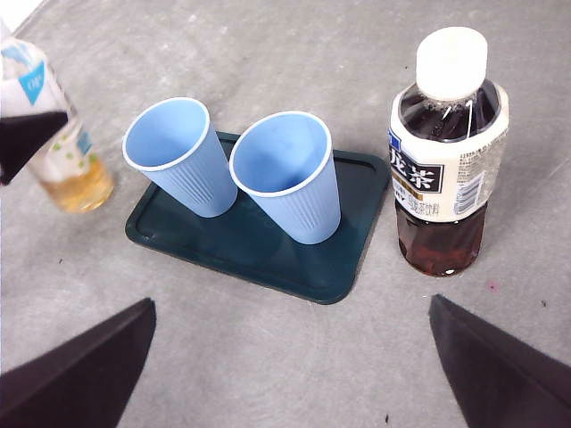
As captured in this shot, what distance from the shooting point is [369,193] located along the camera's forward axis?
1.293ft

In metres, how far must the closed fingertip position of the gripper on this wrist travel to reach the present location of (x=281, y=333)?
0.242

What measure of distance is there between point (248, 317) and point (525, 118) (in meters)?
0.328

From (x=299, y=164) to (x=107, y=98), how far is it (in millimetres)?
378

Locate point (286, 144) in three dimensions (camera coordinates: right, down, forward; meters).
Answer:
(-0.005, -0.061, 0.355)

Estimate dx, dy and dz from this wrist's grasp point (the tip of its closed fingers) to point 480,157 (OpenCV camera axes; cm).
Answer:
(9.5, -5.8, 8.3)

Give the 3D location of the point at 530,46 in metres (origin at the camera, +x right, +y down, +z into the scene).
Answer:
(0.257, -0.180, 0.436)

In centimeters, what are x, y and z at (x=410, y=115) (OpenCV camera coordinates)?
(6.2, -5.1, 21.0)

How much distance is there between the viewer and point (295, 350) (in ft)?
1.122

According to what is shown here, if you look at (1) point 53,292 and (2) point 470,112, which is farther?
(1) point 53,292

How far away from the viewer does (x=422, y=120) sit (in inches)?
8.07

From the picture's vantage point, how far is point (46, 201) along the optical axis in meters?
0.519

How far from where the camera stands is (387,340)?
0.327m

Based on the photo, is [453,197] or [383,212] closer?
[453,197]

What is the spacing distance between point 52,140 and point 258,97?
23.9 cm

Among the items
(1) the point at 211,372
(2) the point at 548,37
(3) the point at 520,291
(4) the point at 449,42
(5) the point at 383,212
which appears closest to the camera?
(4) the point at 449,42

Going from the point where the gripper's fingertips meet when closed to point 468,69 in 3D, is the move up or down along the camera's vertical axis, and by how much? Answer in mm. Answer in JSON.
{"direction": "up", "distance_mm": 96}

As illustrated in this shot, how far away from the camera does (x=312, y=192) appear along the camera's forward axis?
304 mm

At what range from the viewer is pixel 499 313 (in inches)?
12.39

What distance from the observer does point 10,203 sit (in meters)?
0.538

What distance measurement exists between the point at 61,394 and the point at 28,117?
339mm

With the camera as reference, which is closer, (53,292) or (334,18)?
(53,292)

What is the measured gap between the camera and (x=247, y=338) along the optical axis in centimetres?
35.9

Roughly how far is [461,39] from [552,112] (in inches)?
10.37

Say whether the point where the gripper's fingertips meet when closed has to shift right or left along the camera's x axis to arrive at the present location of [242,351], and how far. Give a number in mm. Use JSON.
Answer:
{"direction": "left", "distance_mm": 45}

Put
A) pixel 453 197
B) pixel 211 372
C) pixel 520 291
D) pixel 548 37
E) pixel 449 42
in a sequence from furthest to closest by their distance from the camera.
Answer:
pixel 548 37 → pixel 211 372 → pixel 520 291 → pixel 453 197 → pixel 449 42

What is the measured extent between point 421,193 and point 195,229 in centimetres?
26.4
